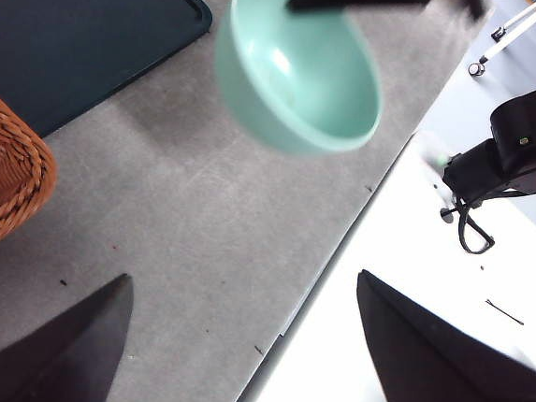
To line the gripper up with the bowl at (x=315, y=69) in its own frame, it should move 5.6 centimetres to the right and 3.5 centimetres up.
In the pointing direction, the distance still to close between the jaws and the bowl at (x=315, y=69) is 25.3 centimetres.
